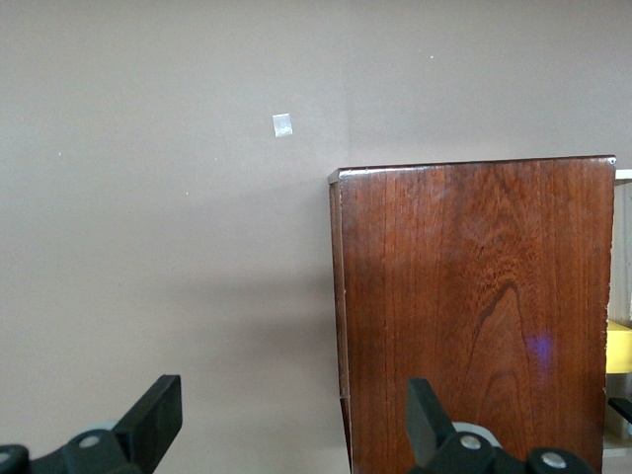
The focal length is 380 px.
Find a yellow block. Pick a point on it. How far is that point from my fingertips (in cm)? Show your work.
Where the fingertips would meet: at (295, 385), depth ≈ 16.4 cm
Yellow block: at (617, 348), depth ≈ 41.9 cm
Forward = object depth - fingertip depth = 41.9 - 16.4 = 25.5 cm
Right of the fingertips ≈ 34.0 cm
Down from the fingertips ≈ 5.6 cm
Total distance = sqrt(forward^2 + right^2 + down^2) = sqrt(25.5^2 + 34.0^2 + 5.6^2) = 42.9 cm
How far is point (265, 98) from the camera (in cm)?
53.1
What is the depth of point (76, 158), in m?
0.534
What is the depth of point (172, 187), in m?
0.543
